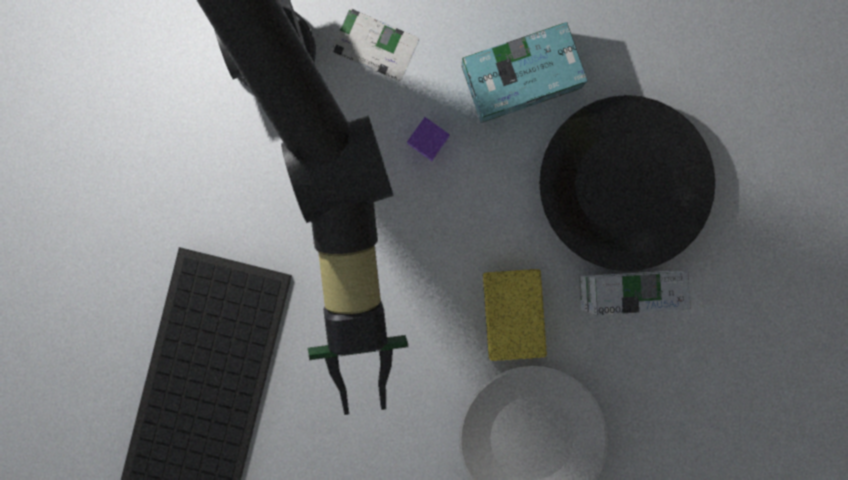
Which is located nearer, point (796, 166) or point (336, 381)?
point (336, 381)

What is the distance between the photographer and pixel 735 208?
5.445ft

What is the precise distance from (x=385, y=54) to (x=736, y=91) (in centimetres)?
39.8

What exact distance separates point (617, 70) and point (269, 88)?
0.556 metres

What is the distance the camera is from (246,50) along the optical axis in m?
1.212

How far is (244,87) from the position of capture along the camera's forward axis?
5.465 feet

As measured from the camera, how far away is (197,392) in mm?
1644

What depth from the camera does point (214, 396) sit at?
1.643 metres

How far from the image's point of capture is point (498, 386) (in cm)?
164.0

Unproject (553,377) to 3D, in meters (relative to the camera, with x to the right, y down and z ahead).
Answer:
(0.144, 0.153, 1.638)

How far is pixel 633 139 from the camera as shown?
1658 mm

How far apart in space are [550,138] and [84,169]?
0.527 meters

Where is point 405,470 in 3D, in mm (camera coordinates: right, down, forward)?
(-21, 259, 1658)

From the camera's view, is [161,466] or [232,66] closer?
[232,66]

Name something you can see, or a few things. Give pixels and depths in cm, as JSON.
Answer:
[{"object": "box", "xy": [523, 72], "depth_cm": 159.3}]

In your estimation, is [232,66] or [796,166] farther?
[796,166]

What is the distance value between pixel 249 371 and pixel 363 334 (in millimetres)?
348

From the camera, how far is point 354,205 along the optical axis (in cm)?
129.6
